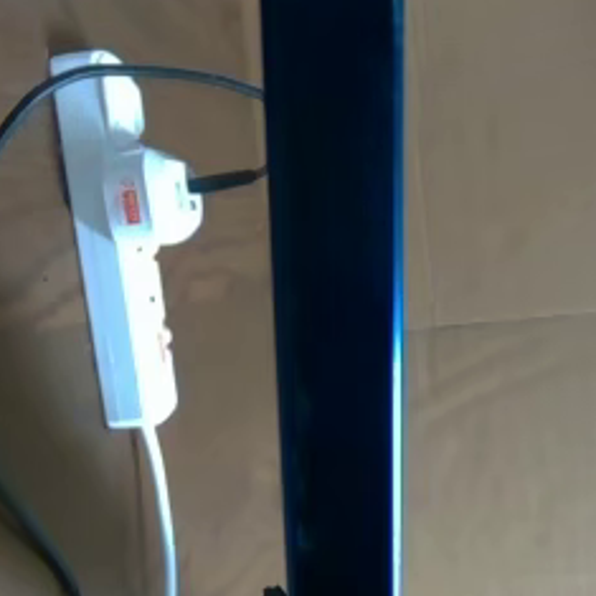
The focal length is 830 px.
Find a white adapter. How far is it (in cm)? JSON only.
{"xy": [135, 206], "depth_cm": 43.2}
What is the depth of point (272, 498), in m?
0.827
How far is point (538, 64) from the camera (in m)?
0.825
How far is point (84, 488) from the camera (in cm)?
44.1
